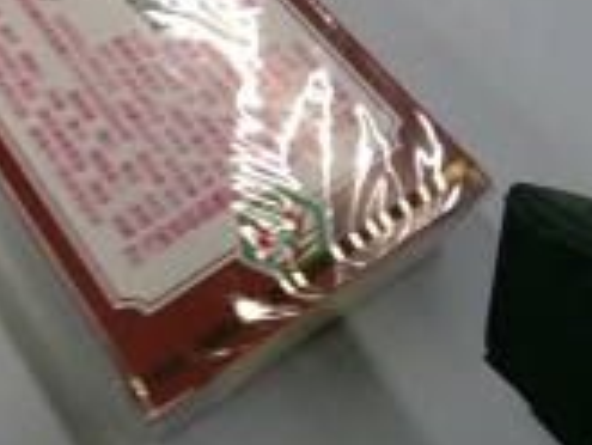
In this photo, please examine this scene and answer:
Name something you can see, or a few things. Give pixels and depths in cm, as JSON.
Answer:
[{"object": "box", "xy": [152, 84], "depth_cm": 11.9}]

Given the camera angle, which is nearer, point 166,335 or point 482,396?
point 166,335

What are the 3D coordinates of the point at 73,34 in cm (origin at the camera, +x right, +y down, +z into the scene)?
(-3.6, -3.0, 12.1)

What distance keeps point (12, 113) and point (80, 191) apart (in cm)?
1.8

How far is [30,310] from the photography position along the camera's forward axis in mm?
128

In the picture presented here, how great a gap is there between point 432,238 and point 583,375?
3.7cm

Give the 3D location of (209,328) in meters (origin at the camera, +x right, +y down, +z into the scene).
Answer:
(-0.012, 0.014, 0.107)

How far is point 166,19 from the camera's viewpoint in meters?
0.123

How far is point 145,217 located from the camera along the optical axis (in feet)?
0.365

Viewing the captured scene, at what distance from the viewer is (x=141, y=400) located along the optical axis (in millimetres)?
103

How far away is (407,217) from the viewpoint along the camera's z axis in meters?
0.116

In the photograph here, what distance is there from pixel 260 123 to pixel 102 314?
0.037 metres

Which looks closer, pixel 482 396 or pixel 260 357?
pixel 260 357

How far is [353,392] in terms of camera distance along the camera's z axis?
0.431 feet

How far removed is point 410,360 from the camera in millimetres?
135

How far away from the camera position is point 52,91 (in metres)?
0.117
